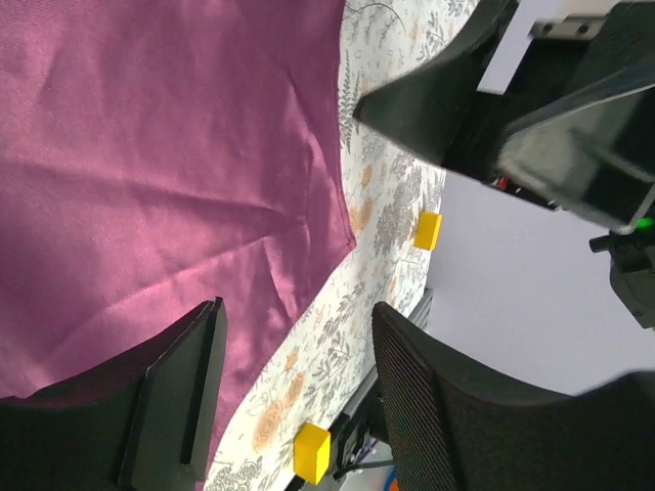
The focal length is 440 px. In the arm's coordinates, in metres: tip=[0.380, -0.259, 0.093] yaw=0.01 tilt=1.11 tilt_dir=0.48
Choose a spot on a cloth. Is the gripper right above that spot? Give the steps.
Cloth: pixel (105, 184)
Spot straight below the gripper: (142, 256)
Error right in the image ~ -0.011 m
Error up in the image ~ 0.034 m
Image right, in the arm's axes = (cos(yaw), sin(yaw)) = (cos(0.01), sin(0.01)) = (1.000, 0.010)
Image up, in the arm's axes = (-sin(yaw), cos(yaw)) = (-0.010, 1.000)
Move = error right * image right + error up * image up = -0.011 * (1.000, 0.010) + 0.034 * (-0.010, 1.000) = (-0.011, 0.034) m
New position = tip + move = (0.380, -0.259) + (-0.011, 0.034) = (0.369, -0.225) m
Length of the move = sqrt((-0.011)**2 + 0.034**2) = 0.036 m
Lined up (within 0.02 m)? 0.036 >= 0.02, so no
